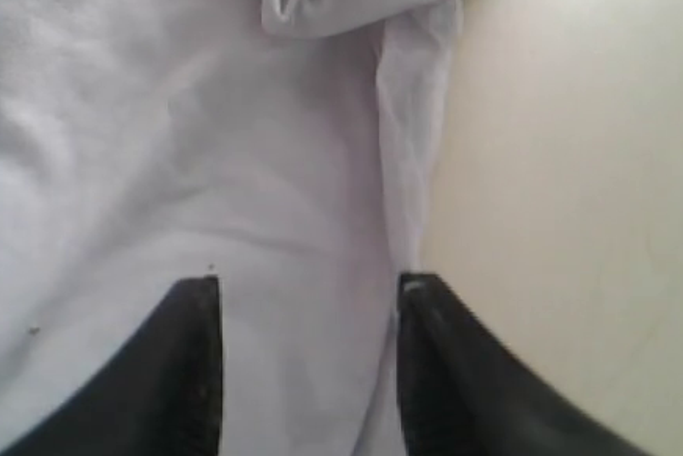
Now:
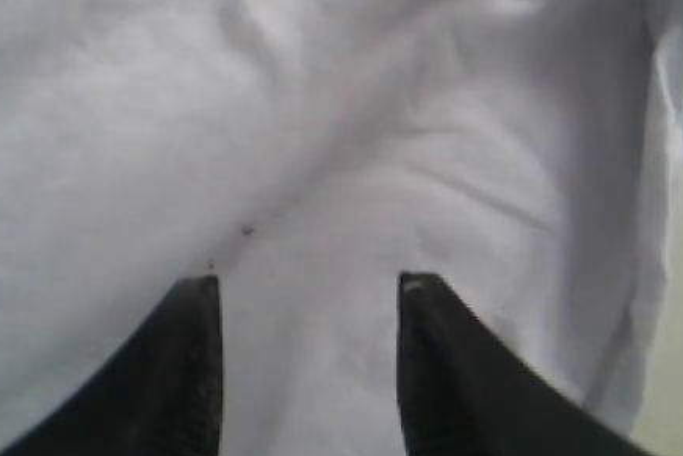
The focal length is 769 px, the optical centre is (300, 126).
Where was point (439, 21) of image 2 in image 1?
[190, 86]
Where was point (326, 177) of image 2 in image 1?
[109, 256]
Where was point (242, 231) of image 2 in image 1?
[28, 331]
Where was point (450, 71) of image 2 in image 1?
[209, 130]
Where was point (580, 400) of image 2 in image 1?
[370, 402]
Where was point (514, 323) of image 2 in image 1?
[302, 348]
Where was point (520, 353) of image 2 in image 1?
[312, 374]
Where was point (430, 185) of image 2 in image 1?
[208, 240]
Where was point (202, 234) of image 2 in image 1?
out of view
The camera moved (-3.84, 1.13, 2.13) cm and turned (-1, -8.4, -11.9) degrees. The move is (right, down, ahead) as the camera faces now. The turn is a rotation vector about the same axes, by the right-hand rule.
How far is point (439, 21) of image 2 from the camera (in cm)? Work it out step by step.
In image 1: (190, 86)
Lens distortion: small
Without the rotation = (190, 86) rotated by (1, 8.4, 11.9) degrees = (314, 63)
Shift in x = 314 − 439 = -125 px
Pixels from centre = 314 − 300 = 14 px
Depth = (focal length × move right − pixels from centre × move ahead) ÷ shift = (769 × (-3.84) − 14 × 2.13) ÷ (-125) = (-2952.96 − 29.82) ÷ (-125) = -2982.78 ÷ (-125) = 23.9 cm
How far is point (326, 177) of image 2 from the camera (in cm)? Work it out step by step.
In image 1: (109, 256)
Lens distortion: small
Without the rotation = (109, 256) rotated by (1, 8.4, 11.9) degrees = (204, 210)
Shift in x = 204 − 326 = -122 px
Pixels from centre = 204 − 300 = -96 px
Depth = (focal length × move right − pixels from centre × move ahead) ÷ shift = (769 × (-3.84) − (-96) × 2.13) ÷ (-122) = (-2952.96 − (-204.48)) ÷ (-122) = -2748.48 ÷ (-122) = 22.5 cm
